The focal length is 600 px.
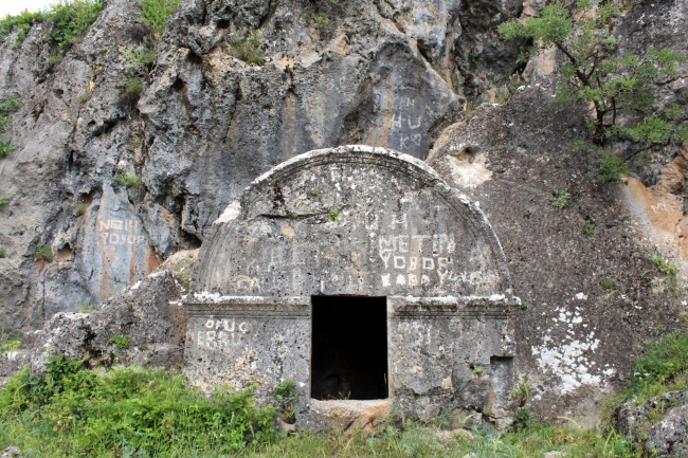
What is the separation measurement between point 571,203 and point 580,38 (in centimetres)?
191

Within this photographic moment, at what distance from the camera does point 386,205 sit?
5.66 meters

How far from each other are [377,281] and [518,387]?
171 cm

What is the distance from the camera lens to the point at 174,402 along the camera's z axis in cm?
509

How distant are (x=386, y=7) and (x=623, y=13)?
3.01 meters

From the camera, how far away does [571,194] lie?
23.0 ft

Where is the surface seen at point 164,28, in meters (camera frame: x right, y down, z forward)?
(-2.45, -2.75, 8.20)

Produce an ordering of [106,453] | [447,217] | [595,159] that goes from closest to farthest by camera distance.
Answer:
[106,453] < [447,217] < [595,159]

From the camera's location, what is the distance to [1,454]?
15.5ft

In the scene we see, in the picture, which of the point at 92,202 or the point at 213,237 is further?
the point at 92,202

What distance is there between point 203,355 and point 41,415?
1537mm

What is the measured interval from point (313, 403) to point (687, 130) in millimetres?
4820

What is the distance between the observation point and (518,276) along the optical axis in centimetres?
658

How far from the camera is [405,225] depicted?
5617 millimetres

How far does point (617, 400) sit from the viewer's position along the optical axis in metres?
5.79

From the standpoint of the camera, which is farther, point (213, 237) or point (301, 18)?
point (301, 18)

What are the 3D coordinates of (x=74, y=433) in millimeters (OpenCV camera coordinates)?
(-2278, 1728, 5070)

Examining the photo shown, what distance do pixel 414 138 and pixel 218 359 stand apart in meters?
3.95

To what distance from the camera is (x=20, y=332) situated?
7969 millimetres

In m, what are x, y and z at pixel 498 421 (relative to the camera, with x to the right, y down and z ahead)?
(1.39, 1.73, 5.40)

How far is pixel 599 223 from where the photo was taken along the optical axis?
6832mm

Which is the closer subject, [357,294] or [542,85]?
[357,294]

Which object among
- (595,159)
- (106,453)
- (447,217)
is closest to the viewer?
(106,453)
